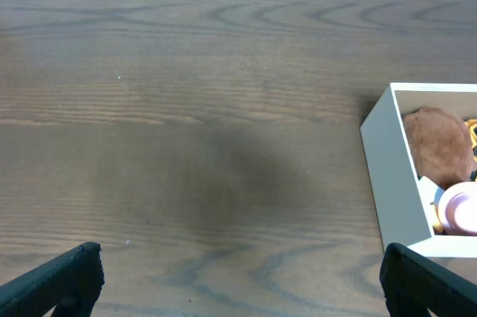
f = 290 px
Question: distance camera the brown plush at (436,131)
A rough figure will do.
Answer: 13 inches

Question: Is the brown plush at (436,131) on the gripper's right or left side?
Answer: right

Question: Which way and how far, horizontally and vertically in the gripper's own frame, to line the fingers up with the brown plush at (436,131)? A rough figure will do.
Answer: 9 inches right, 2 inches down

